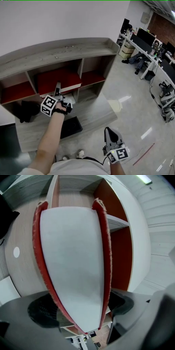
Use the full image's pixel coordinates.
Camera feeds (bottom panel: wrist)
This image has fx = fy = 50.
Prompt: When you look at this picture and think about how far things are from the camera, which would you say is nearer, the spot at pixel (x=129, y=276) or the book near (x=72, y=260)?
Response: book near (x=72, y=260)

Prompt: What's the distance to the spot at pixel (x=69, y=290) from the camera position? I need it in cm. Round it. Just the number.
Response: 7

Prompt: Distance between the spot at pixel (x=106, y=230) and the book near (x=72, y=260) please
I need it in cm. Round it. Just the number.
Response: 6

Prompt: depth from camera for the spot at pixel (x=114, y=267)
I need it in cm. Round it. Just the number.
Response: 22

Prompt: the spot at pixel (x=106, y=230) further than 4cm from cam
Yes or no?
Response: yes

